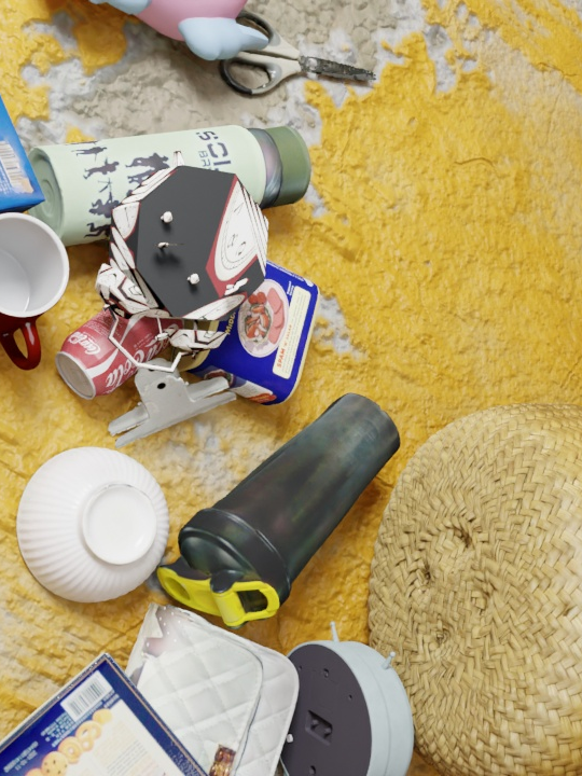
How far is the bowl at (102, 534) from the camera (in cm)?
72.9
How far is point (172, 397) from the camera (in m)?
0.720
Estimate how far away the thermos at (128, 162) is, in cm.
78.6
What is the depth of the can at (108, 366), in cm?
75.7
